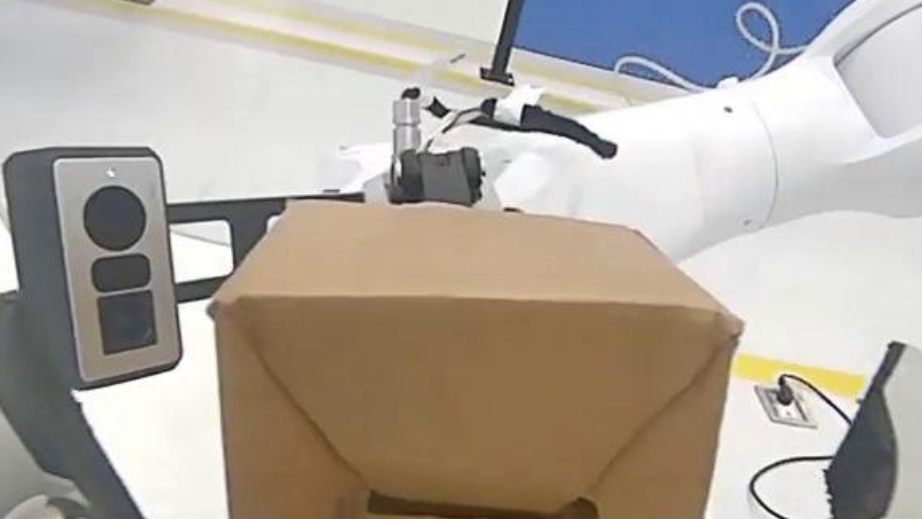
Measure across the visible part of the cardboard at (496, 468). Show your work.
Physical size ≈ 7.3 cm
Edge pixels: (227, 466), (710, 471)
Apparent size = √((710 - 227)² + (471 - 466)²) = 483 px
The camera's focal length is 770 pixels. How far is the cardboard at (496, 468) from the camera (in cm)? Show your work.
Distance from the camera = focal length · physical size / apparent size = 770 · 7.3 / 483 = 11.6 cm
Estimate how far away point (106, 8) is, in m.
2.661
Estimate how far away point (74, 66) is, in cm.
223.8
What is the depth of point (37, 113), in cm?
195.8
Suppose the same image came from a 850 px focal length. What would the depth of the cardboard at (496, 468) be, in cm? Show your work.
Distance from the camera = focal length · physical size / apparent size = 850 · 7.3 / 483 = 12.8 cm
